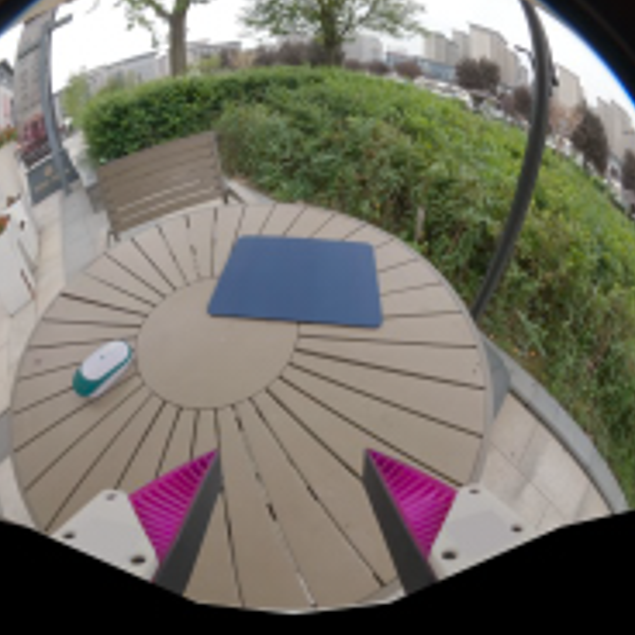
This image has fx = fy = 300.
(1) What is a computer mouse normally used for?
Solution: Controlling a computer's pointer
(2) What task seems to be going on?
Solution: Probably moving the mouse onto the mat
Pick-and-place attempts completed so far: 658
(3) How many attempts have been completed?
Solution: 658 attempts
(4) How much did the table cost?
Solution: Can't tell from the photo
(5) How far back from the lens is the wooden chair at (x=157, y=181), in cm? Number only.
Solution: 90.8
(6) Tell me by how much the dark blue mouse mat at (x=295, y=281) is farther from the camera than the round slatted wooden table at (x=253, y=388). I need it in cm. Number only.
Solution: 12.8
